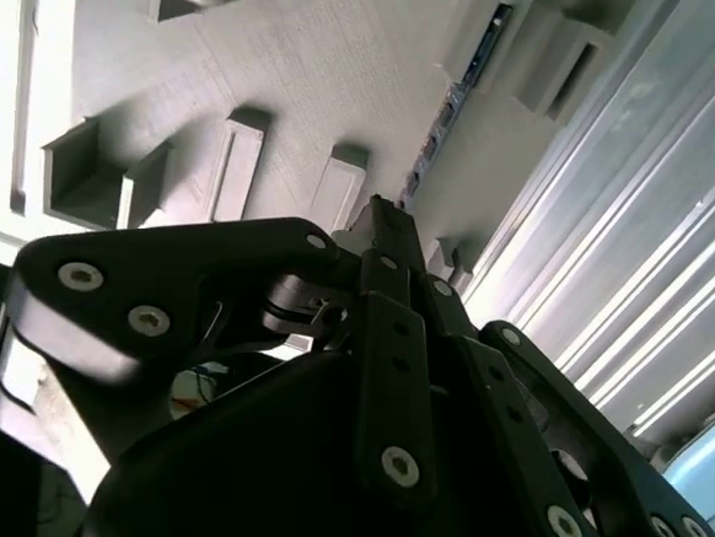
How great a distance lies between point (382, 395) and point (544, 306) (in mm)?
220

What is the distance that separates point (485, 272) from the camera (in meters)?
0.26

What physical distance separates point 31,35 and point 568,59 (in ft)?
0.72

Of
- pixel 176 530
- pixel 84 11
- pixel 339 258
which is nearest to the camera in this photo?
pixel 176 530

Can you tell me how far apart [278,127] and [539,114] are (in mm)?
110

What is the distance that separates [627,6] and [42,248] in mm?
217

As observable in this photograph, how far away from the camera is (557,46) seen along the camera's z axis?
7.32 inches

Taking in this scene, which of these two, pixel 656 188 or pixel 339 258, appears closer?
pixel 339 258

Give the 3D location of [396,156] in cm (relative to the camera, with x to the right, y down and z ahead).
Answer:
(1.8, -5.1, 22.3)

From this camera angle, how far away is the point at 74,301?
0.07m

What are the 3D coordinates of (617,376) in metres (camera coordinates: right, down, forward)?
(0.160, 0.067, 0.301)

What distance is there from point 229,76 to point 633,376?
0.934 feet

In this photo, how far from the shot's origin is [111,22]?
0.635 ft

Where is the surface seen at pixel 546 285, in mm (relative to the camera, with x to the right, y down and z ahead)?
(102, 9, 266)

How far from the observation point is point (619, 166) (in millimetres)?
229

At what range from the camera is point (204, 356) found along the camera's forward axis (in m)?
0.10

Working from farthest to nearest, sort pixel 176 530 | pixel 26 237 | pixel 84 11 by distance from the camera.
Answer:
pixel 26 237
pixel 84 11
pixel 176 530

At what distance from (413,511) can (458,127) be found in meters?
0.18

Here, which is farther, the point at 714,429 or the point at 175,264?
the point at 714,429

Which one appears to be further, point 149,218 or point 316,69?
point 149,218

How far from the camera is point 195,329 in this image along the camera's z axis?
3.09 inches

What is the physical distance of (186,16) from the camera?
192 millimetres

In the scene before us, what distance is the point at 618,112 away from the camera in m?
0.21
